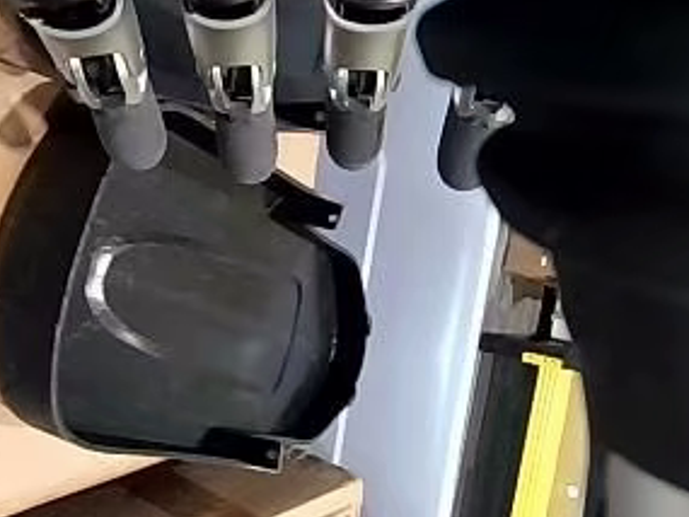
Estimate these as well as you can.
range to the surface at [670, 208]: 2.1 in.
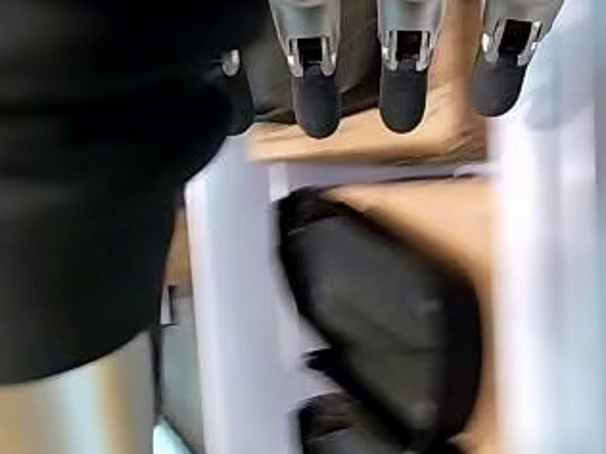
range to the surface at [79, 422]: 2.7 in.
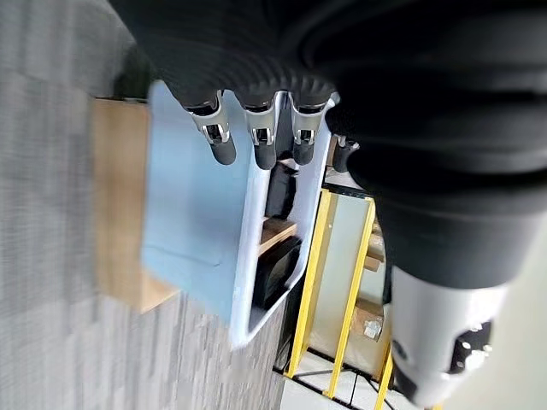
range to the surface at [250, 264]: 13.5 in.
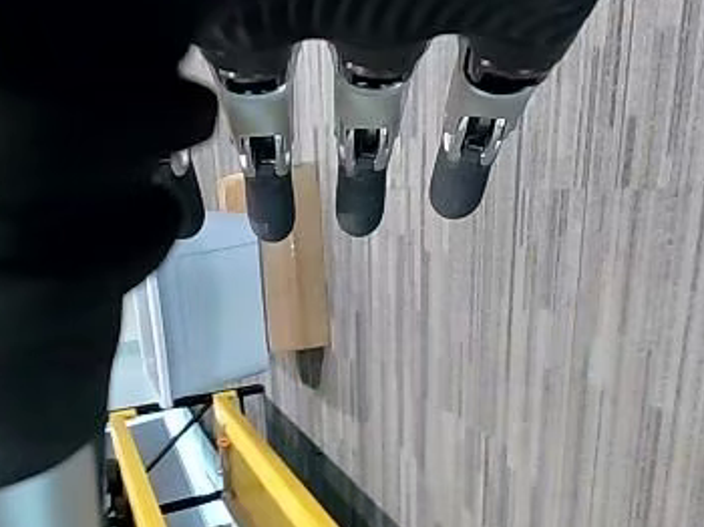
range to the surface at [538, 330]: 30.6 in.
